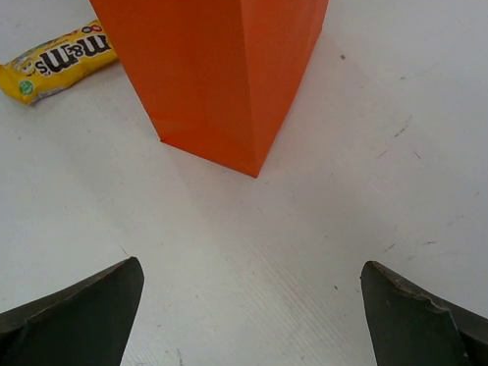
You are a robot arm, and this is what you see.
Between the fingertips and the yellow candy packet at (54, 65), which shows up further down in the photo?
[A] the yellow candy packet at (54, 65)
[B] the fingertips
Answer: [B] the fingertips
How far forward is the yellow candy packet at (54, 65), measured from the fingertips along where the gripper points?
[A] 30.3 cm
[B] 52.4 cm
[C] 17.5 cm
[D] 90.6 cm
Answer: [A] 30.3 cm
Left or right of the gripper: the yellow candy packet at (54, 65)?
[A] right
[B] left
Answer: [B] left
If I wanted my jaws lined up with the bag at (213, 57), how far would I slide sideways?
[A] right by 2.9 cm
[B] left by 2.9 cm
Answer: [B] left by 2.9 cm
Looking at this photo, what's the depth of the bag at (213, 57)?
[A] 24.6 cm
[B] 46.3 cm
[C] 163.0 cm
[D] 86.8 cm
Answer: [A] 24.6 cm
